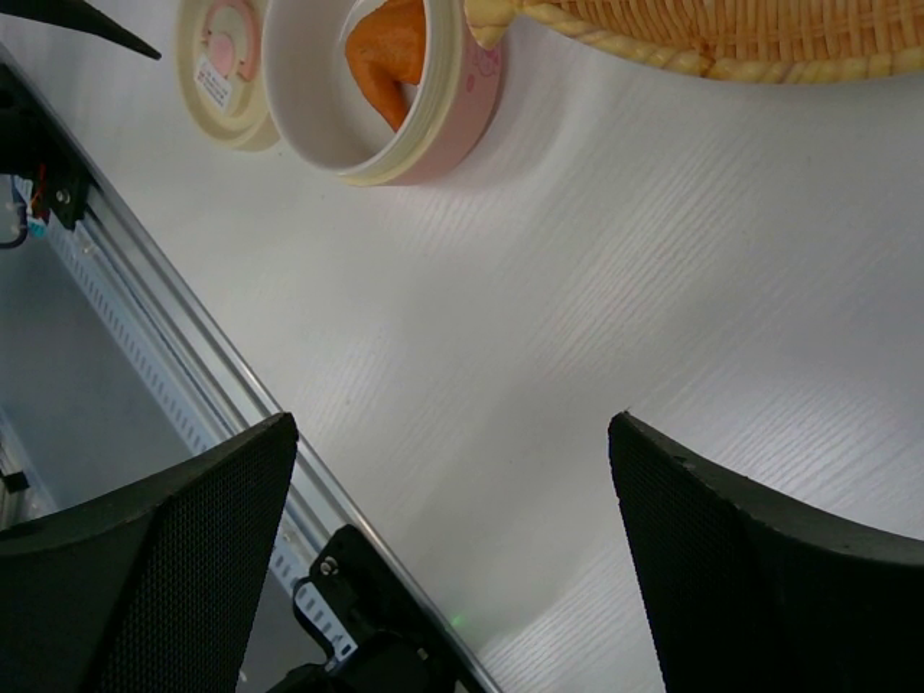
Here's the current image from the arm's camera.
gap between jaw tips and the woven dish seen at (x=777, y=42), in centimeters?
17.3 cm
How much do the fingers need to go left or right to get in line with the round cream plastic lid, in centimeters?
15.3 cm to the left
Please estimate how far the round cream plastic lid lies ahead of the gripper tips along its pointing axis. Measure in centimeters.
29.4 cm
